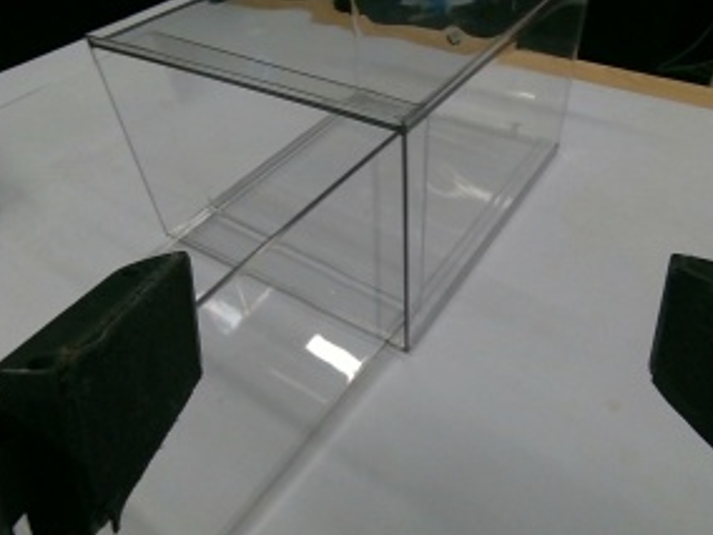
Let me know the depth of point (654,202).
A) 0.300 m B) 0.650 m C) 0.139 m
A) 0.300 m
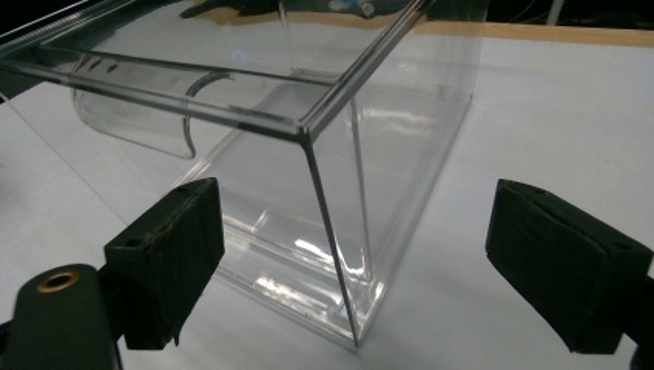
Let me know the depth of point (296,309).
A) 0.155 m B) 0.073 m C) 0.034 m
A) 0.155 m
